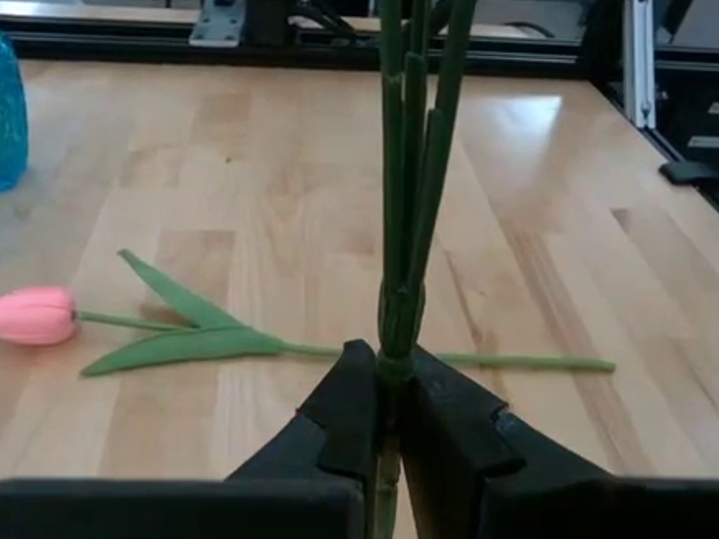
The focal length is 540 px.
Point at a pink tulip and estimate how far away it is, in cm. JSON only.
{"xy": [35, 317], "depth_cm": 26.5}
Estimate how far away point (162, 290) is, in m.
0.292
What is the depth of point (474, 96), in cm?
54.9
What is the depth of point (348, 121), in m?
0.491
